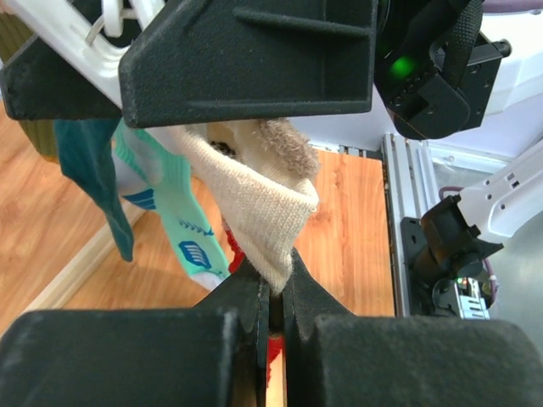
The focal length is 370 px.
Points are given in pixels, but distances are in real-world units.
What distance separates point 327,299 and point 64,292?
18.07 inches

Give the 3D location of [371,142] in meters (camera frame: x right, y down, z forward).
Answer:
(0.205, -0.126, 0.751)

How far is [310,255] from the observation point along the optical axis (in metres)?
0.544

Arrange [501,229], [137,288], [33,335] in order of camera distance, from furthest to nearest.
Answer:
[137,288] > [501,229] > [33,335]

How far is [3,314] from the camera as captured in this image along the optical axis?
44.1 cm

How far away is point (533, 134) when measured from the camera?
690 millimetres

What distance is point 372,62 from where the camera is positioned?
11.6 centimetres

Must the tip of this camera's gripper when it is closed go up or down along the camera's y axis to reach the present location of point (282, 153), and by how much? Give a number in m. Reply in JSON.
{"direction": "up", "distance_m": 0.033}

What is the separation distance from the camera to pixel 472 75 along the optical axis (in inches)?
8.66

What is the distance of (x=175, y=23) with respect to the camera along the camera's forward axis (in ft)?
0.243

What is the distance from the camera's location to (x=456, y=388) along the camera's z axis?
30mm

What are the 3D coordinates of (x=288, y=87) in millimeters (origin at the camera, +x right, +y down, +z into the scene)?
(5, -32, 102)

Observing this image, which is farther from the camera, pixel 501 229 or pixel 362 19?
pixel 501 229

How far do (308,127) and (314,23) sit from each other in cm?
63.5

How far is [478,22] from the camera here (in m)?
0.205

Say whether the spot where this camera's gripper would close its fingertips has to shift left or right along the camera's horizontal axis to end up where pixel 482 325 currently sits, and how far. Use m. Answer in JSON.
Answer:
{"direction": "right", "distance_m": 0.017}

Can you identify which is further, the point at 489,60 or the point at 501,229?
the point at 501,229

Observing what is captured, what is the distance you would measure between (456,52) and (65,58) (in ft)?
0.676

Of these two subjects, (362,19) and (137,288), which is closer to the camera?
(362,19)

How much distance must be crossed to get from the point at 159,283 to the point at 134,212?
122 mm

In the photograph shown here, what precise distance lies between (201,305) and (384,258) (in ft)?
1.696

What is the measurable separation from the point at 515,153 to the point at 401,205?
0.310 meters

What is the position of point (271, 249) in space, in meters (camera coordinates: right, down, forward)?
(0.000, 0.012, 0.092)

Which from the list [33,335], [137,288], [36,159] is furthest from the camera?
[36,159]

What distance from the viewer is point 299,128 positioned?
0.727m

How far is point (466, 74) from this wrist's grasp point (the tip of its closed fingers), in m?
0.167

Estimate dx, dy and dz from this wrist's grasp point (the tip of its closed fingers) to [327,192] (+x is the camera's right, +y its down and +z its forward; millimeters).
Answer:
(94, -39, 477)
